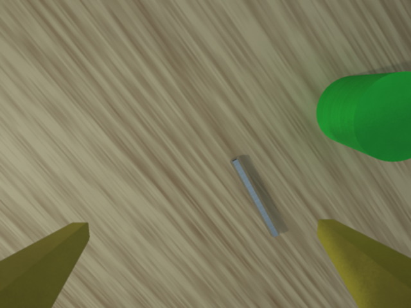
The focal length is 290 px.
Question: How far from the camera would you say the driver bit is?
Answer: approx. 250 millimeters

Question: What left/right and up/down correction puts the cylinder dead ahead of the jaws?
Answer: right 101 millimeters, up 47 millimeters

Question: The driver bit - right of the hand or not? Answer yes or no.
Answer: yes

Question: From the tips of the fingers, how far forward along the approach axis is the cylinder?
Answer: approx. 54 millimeters

